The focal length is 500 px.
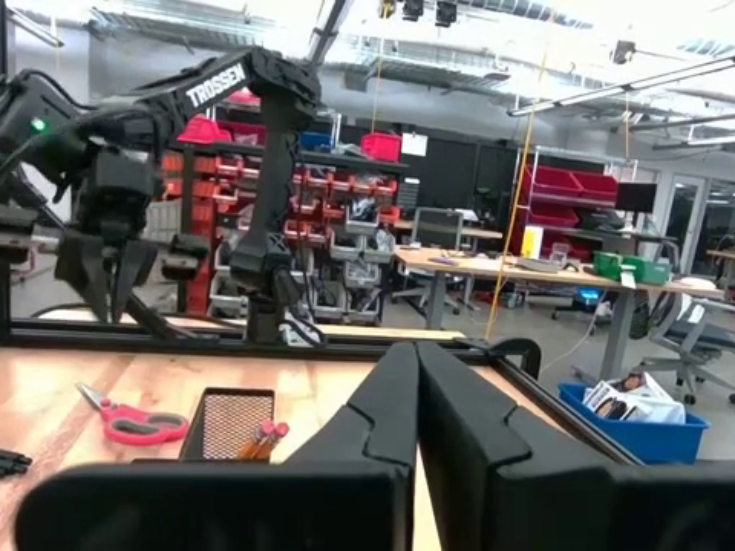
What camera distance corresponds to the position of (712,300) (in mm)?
3023

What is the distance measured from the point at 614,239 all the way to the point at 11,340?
3.520 m

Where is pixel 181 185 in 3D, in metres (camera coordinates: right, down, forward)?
(-0.904, -0.435, 2.395)

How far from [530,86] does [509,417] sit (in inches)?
217.70

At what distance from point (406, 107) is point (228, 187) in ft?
10.163

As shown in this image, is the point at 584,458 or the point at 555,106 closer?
the point at 584,458

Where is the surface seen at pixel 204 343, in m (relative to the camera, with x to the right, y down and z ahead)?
(-0.230, 0.096, 0.695)

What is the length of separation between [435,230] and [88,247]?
127.90 inches

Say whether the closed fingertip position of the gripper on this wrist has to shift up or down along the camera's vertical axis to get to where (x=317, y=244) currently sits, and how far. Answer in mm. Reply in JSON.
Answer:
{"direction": "up", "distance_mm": 163}

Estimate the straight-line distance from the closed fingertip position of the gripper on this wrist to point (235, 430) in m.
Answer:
0.288

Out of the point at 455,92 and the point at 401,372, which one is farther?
the point at 455,92

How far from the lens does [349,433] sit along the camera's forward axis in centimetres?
6.5

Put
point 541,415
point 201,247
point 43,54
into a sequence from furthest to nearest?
point 43,54 → point 541,415 → point 201,247

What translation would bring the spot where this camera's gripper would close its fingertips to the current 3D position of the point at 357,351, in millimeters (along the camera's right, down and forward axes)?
(-25, 94, 631)

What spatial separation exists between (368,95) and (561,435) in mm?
5239

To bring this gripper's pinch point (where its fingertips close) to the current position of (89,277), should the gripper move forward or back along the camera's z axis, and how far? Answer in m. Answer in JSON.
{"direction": "forward", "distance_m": 0.292}

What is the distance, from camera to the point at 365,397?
0.077m

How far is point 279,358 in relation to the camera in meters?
0.713

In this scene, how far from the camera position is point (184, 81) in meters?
0.536

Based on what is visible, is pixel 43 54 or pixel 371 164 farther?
pixel 43 54

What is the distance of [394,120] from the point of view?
499.8 cm

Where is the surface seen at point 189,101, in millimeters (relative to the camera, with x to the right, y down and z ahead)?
(-195, -189, 537)

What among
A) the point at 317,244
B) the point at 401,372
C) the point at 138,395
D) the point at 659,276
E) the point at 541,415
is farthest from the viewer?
the point at 659,276

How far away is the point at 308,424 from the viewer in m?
0.541

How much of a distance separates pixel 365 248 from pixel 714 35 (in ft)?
12.501

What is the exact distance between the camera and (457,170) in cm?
458.7

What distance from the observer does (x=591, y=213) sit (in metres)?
3.913
